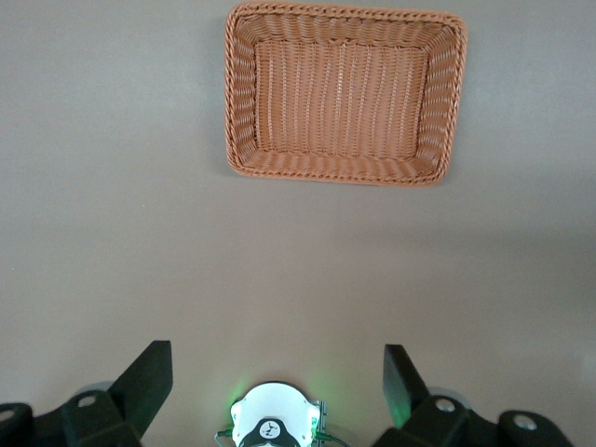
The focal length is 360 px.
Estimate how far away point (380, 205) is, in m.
0.639
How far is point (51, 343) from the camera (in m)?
0.737
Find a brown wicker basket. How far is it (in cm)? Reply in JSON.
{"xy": [342, 93], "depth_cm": 58.4}
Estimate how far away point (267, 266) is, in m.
0.678
